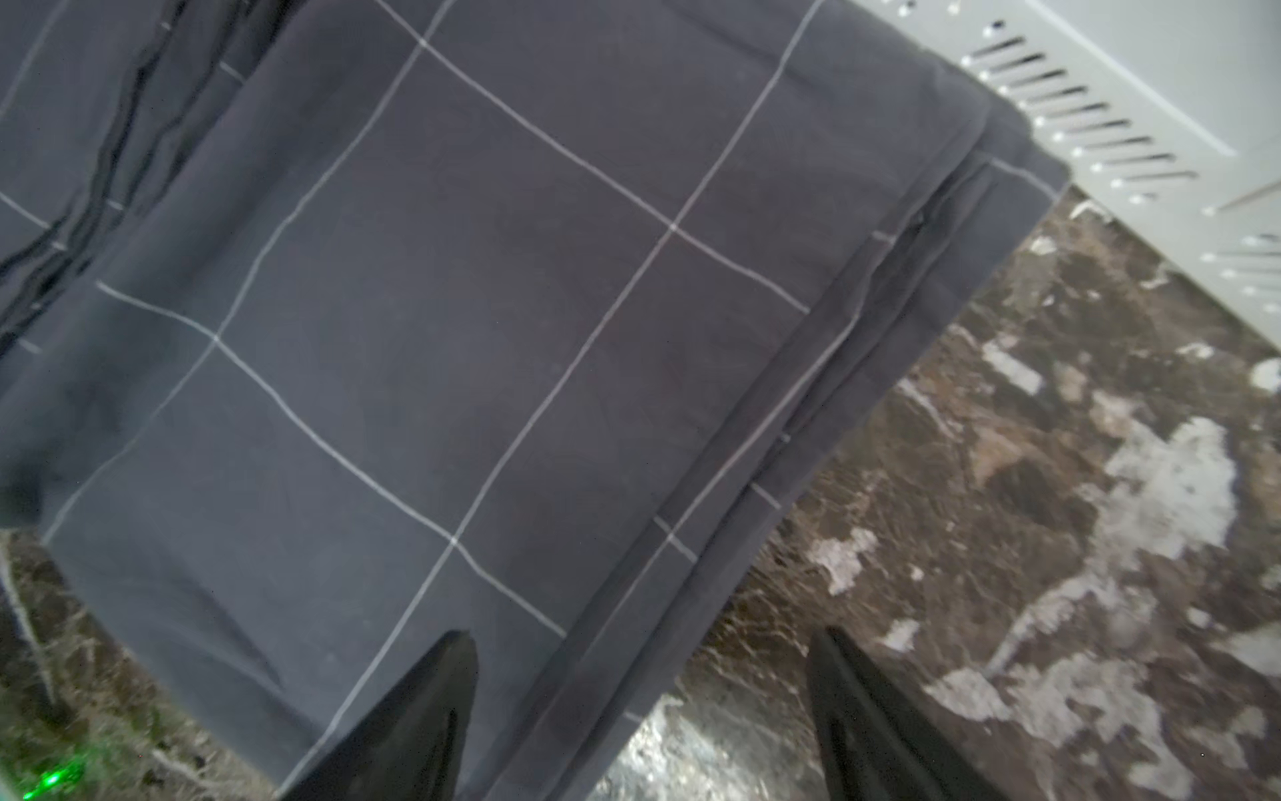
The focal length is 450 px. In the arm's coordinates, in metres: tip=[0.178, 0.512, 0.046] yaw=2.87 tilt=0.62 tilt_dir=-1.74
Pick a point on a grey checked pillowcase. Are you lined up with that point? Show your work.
Grey checked pillowcase: pixel (452, 312)
Going straight down, the gripper lands at: (643, 626)
Gap right in the image ≈ -0.055 m
Gap up in the image ≈ 0.077 m
Image right, in the arm's axes = (cos(yaw), sin(yaw)) = (cos(2.87), sin(2.87)) = (-0.963, 0.268)
Image up, in the arm's axes = (-sin(yaw), cos(yaw)) = (-0.268, -0.963)
Move = gap right × image right + gap up × image up = -0.055 × (-0.963, 0.268) + 0.077 × (-0.268, -0.963) = (0.032, -0.089) m
New position = tip + move = (0.178, 0.512) + (0.032, -0.089) = (0.210, 0.423) m
Length of the move = √(0.032² + (-0.089)²) = 0.095 m
Lined up (within 0.02 m)? 0.095 ≥ 0.02, so no
